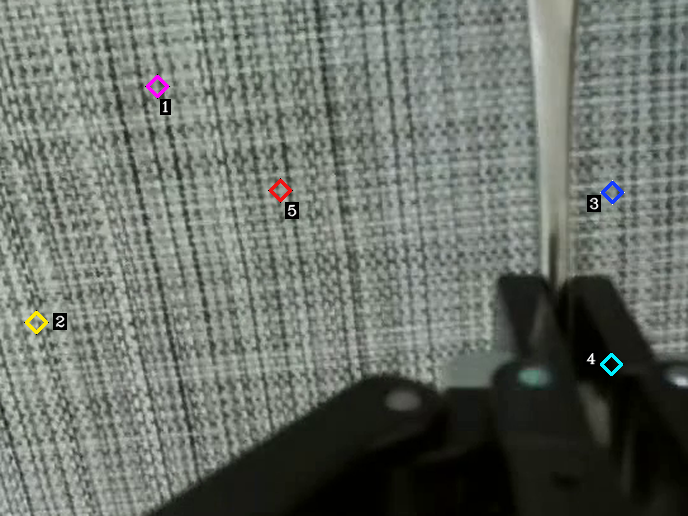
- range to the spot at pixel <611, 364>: 14 centimetres
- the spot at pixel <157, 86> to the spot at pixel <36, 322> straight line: 7 centimetres
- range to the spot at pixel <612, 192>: 22 centimetres
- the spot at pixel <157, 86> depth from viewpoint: 21 centimetres
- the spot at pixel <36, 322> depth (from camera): 23 centimetres
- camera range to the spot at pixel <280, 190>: 22 centimetres
